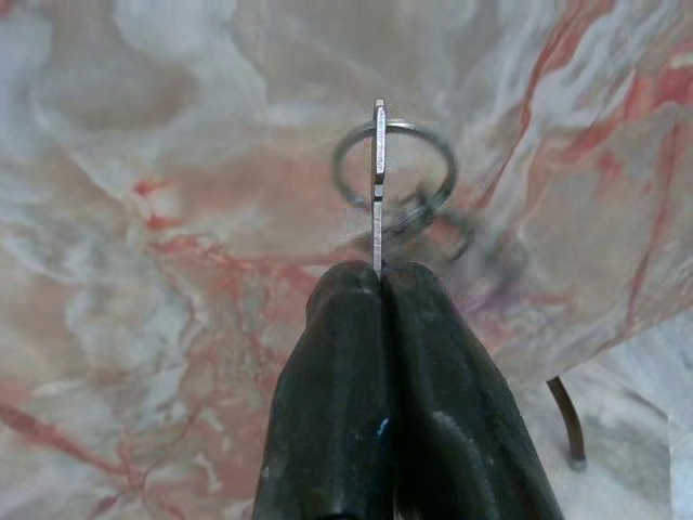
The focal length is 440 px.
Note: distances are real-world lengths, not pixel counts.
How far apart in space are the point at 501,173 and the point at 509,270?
0.367ft

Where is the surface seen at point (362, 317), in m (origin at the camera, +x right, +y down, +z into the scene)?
(0.002, 0.010, 0.069)

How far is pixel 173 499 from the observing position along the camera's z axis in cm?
43.1

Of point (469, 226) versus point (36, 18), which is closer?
point (36, 18)

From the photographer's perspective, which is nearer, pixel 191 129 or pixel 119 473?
pixel 191 129

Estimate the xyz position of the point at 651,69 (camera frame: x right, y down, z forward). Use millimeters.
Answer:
(228, -136, 326)

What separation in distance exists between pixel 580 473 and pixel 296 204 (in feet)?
2.520

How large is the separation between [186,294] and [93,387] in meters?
0.103

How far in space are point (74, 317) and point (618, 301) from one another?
1.826ft

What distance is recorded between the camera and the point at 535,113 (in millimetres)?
310

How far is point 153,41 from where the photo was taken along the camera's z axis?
205 mm

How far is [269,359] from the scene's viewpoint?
360mm

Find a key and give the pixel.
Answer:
(377, 184)

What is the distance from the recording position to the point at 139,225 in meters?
0.255

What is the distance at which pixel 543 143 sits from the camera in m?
0.329

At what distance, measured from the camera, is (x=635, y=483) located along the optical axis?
2.426 ft

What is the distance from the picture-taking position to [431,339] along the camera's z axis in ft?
0.217
